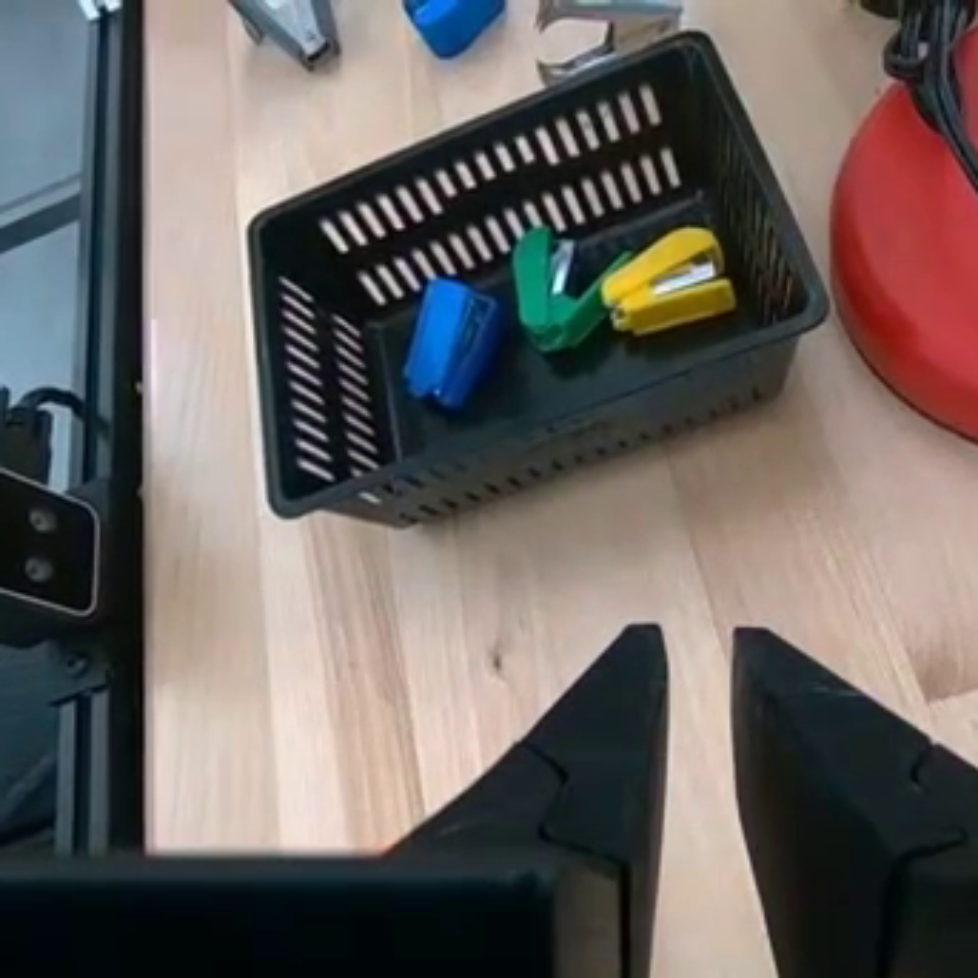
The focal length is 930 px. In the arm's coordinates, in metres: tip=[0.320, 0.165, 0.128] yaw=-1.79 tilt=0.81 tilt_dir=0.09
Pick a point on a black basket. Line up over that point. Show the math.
Black basket: at (326, 429)
Where the gripper would land: (828, 798)
Offset right in the image ≈ -0.133 m
Offset up in the image ≈ 0.104 m
Image right, in the arm's axes = (cos(yaw), sin(yaw)) = (cos(-1.79), sin(-1.79)) = (-0.217, -0.976)
Image up, in the arm's axes = (-sin(yaw), cos(yaw)) = (0.976, -0.217)
Move = offset right × image right + offset up × image up = -0.133 × (-0.217, -0.976) + 0.104 × (0.976, -0.217) = (0.130, 0.107) m
New position = tip + move = (0.320, 0.165) + (0.130, 0.107) = (0.450, 0.272) m
Distance to move = √(0.130² + 0.107²) = 0.168 m
Lined up to begin with (within 0.02 m)? 0.168 ≥ 0.02, so no
